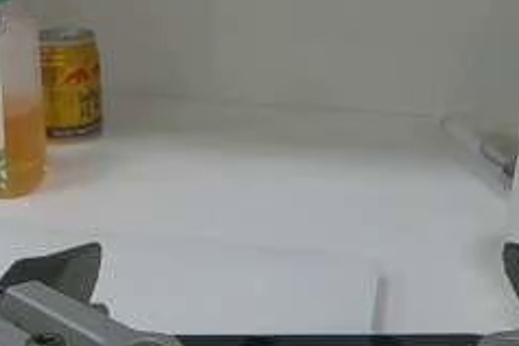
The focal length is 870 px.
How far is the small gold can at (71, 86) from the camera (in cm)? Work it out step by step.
Actual size ≈ 9.4 cm
Edge pixels: (68, 30), (75, 137)
Apparent size = √((75 - 68)² + (137 - 30)²) = 107 px
Distance from the camera = focal length × actual size / apparent size = 870 × 9.4 / 107 = 76.4 cm
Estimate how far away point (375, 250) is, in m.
0.568
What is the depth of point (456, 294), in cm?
51.2
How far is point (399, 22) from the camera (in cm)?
81.2
